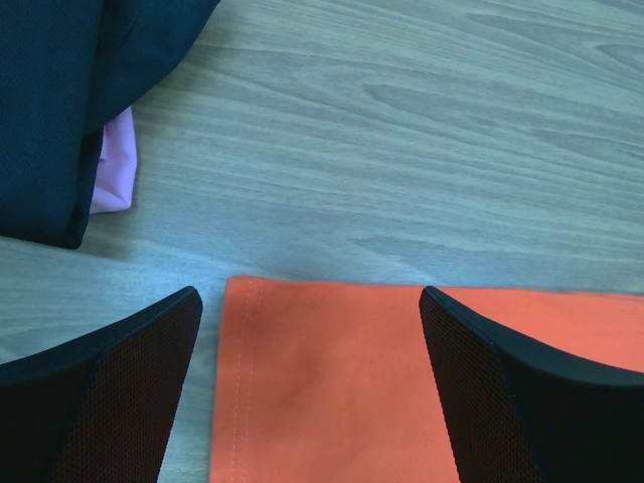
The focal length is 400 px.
Is distance camera to the surface at (569,463) smaller than 10 cm? Answer: yes
What's the distance to the surface at (118,44) from the camera position? Reply in plain English. Answer: About 18.0 cm from the camera.
Measure the surface at (342,33) to the surface at (118,44), straight line. Reply in plain English. Answer: It's about 12.8 cm.
Please compute the straight-line distance between the surface at (524,57) and the surface at (302,326). Reply in plain English. Answer: Around 22.9 cm, point to point.
